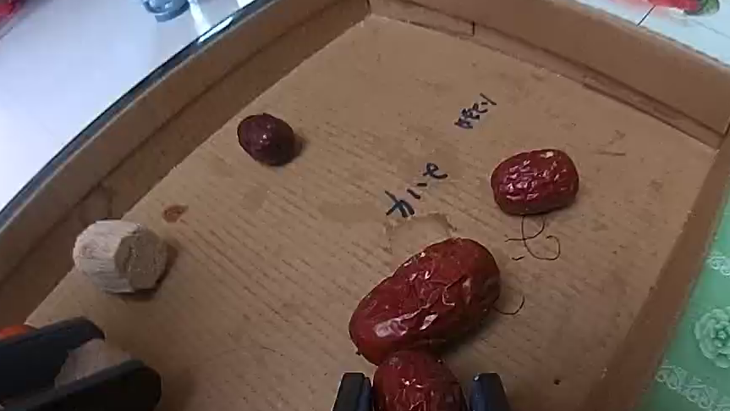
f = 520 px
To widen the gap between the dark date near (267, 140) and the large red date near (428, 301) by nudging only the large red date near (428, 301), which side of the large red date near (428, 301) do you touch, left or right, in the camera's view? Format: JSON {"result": "left"}
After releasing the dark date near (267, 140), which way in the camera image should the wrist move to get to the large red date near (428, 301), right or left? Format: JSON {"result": "right"}
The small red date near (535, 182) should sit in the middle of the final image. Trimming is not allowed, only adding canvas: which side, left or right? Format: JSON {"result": "right"}
